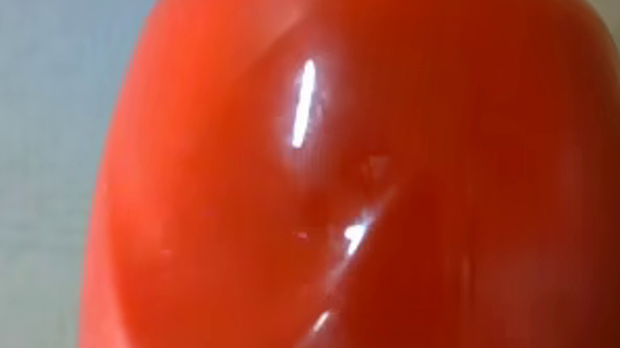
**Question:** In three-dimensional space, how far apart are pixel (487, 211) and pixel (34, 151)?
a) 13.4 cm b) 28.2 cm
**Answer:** a) 13.4 cm

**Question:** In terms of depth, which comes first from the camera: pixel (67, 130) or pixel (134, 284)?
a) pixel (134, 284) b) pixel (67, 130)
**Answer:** a) pixel (134, 284)

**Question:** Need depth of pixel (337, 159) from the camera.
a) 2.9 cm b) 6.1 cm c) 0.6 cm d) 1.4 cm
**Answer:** b) 6.1 cm

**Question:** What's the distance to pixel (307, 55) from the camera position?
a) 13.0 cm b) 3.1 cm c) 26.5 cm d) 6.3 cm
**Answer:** d) 6.3 cm

